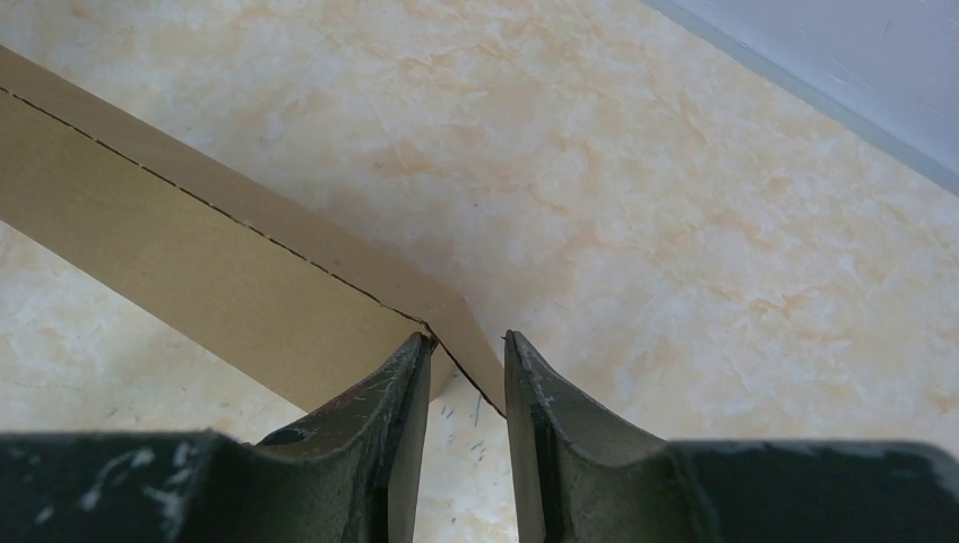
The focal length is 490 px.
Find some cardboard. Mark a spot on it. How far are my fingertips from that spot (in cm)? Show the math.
Where the fingertips would meet: at (466, 342), depth ≈ 14.9 cm
Cardboard: at (301, 304), depth ≈ 17.9 cm
Ahead = object depth - fingertip depth = 17.9 - 14.9 = 3.0 cm
Right of the fingertips ≈ -6.1 cm
Down from the fingertips ≈ -0.9 cm
Straight-line distance = sqrt(ahead^2 + right^2 + down^2) = sqrt(3.0^2 + (-6.1)^2 + (-0.9)^2) = 6.9 cm
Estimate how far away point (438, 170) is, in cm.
40.1
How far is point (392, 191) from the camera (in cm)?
39.7
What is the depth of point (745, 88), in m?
0.418
